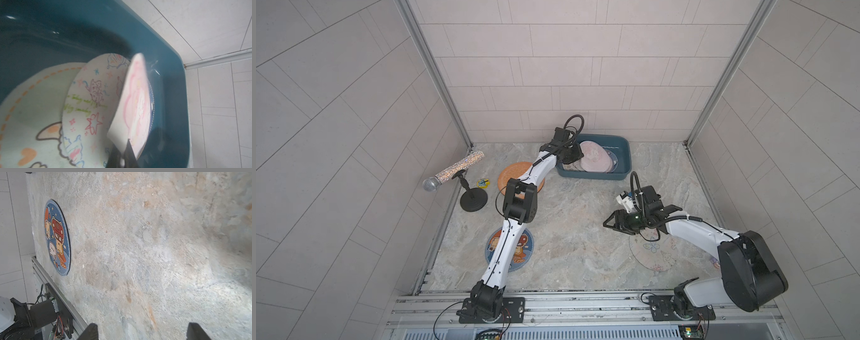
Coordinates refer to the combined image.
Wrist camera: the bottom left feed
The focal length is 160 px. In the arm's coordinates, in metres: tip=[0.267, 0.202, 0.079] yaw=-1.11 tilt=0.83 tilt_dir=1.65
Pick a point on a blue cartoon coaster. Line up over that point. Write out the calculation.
Blue cartoon coaster: at (57, 237)
Where the gripper would land: (196, 288)
Offset right in the image ≈ -0.367 m
Offset up in the image ≈ -0.004 m
Image right, in the arm's axes = (cos(yaw), sin(yaw)) = (cos(-1.11), sin(-1.11)) = (0.445, -0.896)
Image up, in the arm's axes = (-sin(yaw), cos(yaw)) = (0.896, 0.445)
Move = offset right * image right + offset up * image up = -0.367 * (0.445, -0.896) + (-0.004) * (0.896, 0.445) = (-0.167, 0.327) m
Target = tip + move = (0.267, 0.202) + (-0.167, 0.327) = (0.100, 0.529) m
Length of the move = sqrt((-0.167)^2 + 0.327^2) = 0.367 m
Lined up already (within 0.02 m)? 0.367 >= 0.02, so no
